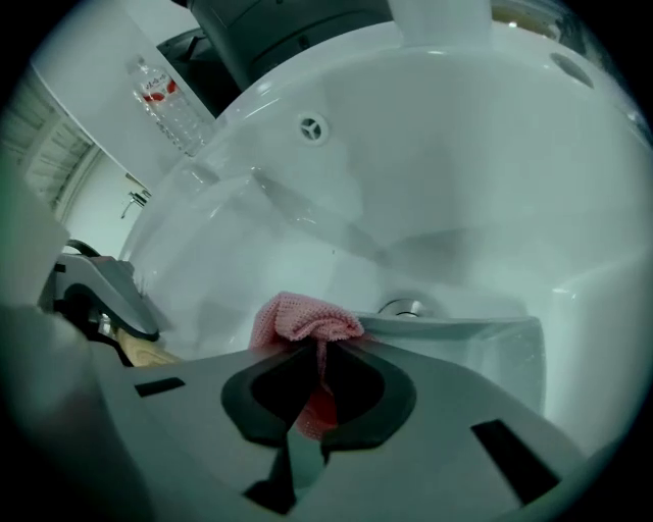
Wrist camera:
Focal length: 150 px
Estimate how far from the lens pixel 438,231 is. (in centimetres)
11 centimetres

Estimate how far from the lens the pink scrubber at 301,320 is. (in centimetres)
8 centimetres

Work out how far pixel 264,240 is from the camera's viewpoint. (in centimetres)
18 centimetres

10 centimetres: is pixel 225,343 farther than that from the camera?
Yes

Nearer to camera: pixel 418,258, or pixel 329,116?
Pixel 329,116

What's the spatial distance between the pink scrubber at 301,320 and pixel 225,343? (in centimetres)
14 centimetres

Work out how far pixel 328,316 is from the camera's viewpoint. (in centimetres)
8 centimetres

